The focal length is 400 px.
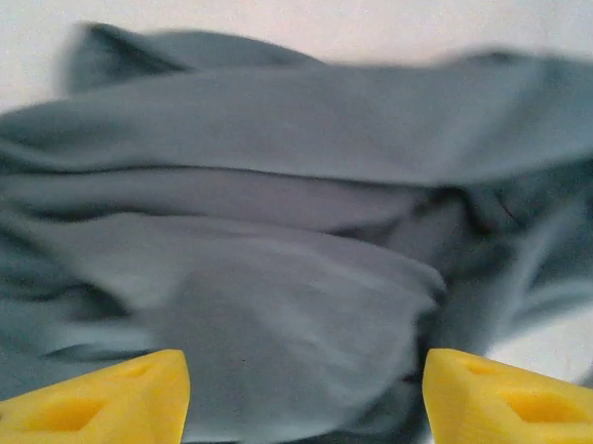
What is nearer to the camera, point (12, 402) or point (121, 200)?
point (12, 402)

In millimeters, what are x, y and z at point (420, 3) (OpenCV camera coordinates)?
(101, -179, 326)

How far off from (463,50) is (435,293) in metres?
0.222

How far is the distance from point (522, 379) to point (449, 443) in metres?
0.020

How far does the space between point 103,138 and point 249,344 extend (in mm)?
122

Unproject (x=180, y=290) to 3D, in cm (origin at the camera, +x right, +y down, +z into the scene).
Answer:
(-5.2, 3.1, 18.0)

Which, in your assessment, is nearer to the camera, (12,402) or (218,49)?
(12,402)

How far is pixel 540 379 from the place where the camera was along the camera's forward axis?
0.073 m

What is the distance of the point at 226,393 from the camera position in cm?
17.4

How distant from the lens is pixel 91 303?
0.626 ft

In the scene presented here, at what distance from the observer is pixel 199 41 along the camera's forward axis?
246 mm

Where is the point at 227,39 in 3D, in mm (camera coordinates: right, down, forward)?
(-44, -116, 254)

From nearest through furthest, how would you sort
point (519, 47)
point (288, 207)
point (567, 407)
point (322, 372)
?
point (567, 407)
point (322, 372)
point (288, 207)
point (519, 47)

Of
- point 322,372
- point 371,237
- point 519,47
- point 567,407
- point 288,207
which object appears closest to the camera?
point 567,407

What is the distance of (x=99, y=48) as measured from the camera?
0.701ft

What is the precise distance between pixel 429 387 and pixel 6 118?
21.6cm

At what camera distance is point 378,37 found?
11.97 inches

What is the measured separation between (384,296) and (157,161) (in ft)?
0.423

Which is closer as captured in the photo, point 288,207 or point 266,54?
point 288,207

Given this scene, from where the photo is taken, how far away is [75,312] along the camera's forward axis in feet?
0.619

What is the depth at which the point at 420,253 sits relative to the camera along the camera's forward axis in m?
0.247

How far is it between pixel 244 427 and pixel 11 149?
0.553 feet

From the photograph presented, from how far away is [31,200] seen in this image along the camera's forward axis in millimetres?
189
